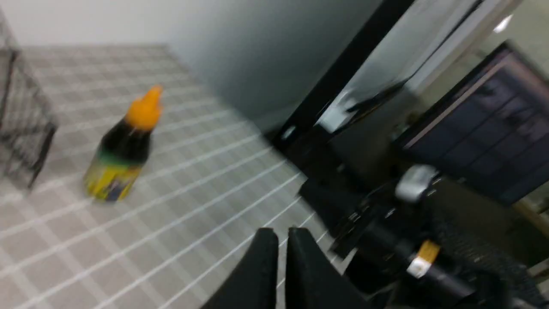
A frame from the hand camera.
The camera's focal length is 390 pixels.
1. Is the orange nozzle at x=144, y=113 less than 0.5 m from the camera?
Yes
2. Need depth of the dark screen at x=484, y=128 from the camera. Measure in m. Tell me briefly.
1.092 m from the camera.
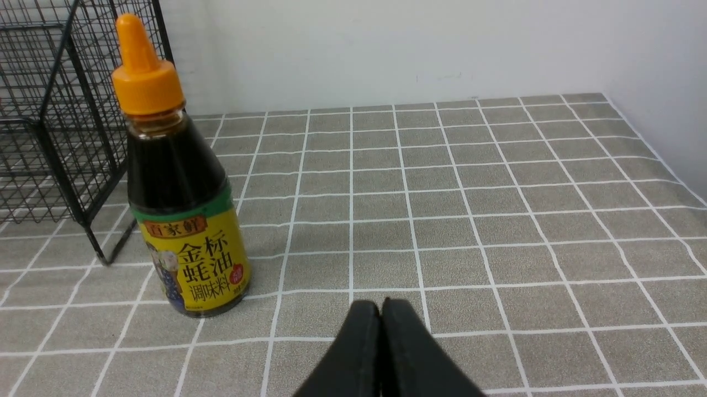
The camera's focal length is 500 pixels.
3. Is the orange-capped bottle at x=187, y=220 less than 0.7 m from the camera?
Yes
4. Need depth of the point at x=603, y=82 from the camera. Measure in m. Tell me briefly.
0.570 m from the camera.
